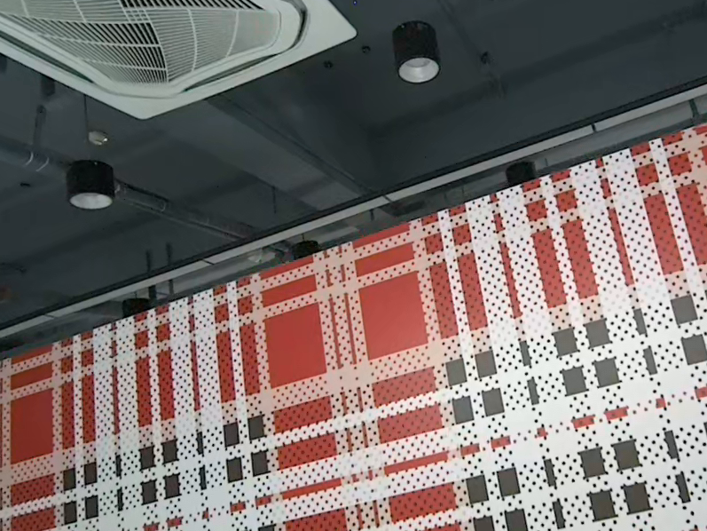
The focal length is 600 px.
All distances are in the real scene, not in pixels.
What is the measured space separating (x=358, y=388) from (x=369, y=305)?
3.06 inches

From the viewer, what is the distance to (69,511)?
2.564 ft

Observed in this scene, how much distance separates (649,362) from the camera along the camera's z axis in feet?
1.564

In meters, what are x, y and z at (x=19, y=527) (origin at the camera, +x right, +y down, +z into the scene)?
(-0.358, 0.280, 0.815)

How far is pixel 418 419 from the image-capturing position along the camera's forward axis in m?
0.580

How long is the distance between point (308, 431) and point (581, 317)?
29.8cm

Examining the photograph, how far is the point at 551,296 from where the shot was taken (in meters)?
0.532

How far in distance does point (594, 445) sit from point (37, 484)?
0.646 meters

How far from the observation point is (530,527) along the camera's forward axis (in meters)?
0.509

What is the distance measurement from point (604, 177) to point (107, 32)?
1929mm

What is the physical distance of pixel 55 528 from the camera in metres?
0.787

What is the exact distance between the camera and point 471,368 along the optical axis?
0.561 metres

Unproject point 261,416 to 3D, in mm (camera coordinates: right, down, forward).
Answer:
(-84, 147, 671)

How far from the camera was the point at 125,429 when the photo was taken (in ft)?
2.497

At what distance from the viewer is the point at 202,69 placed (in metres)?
2.309

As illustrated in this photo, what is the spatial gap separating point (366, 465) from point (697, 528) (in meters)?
0.308

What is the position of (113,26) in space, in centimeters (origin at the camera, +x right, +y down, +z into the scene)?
(-68.0, -68.4, 207.9)
